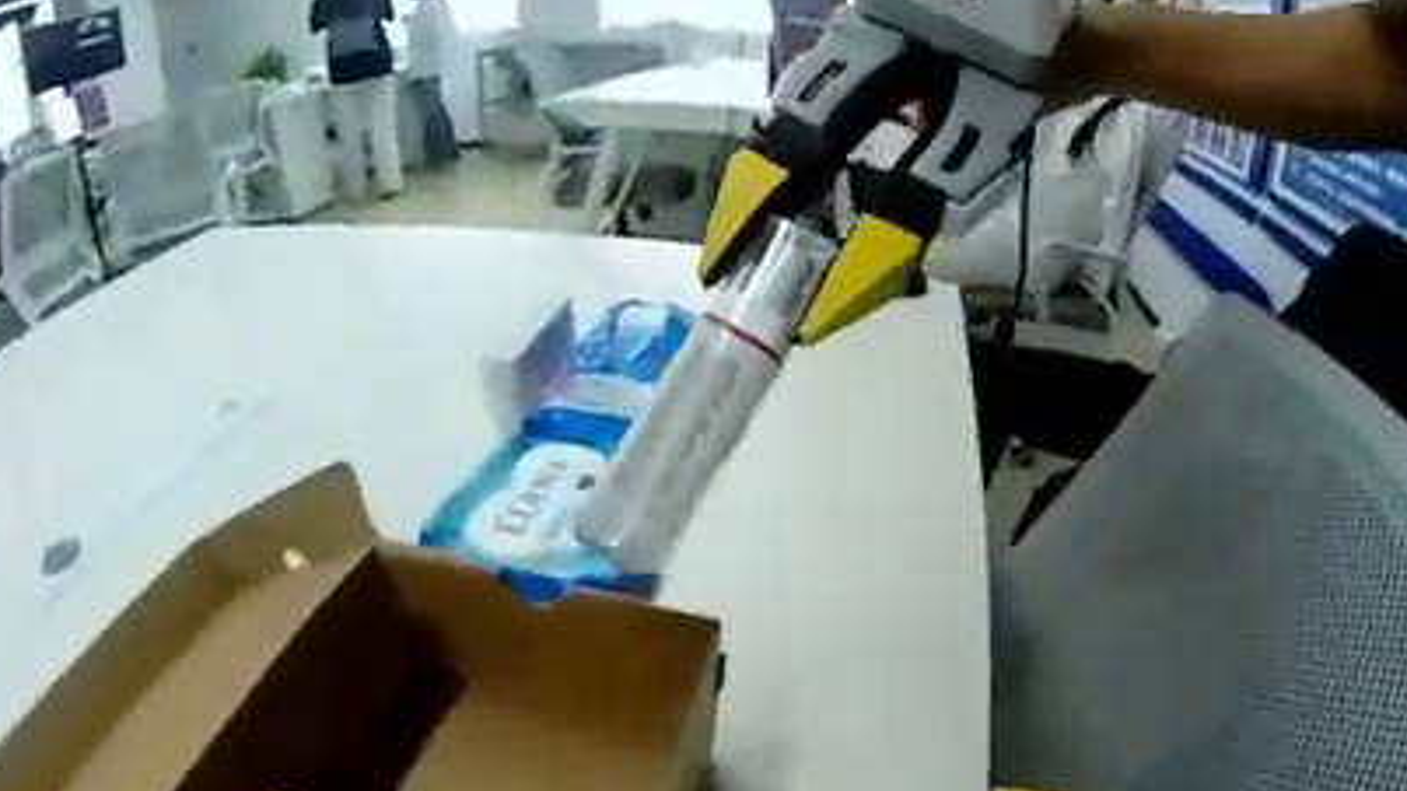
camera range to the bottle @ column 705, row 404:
22.2 centimetres
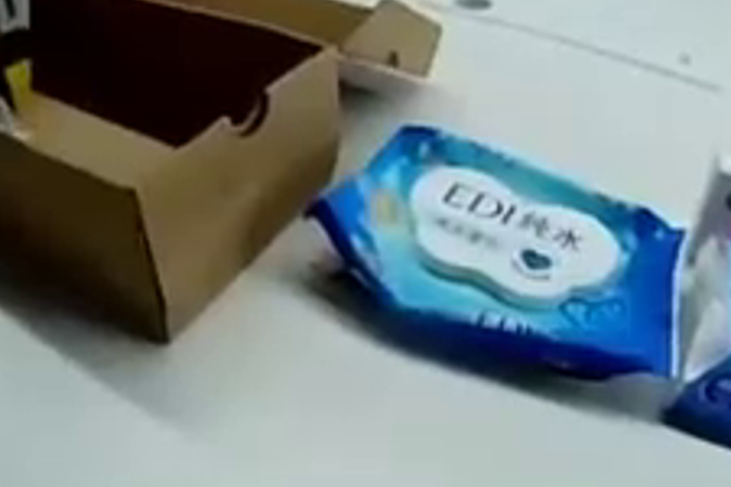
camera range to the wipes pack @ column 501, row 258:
31.9 centimetres
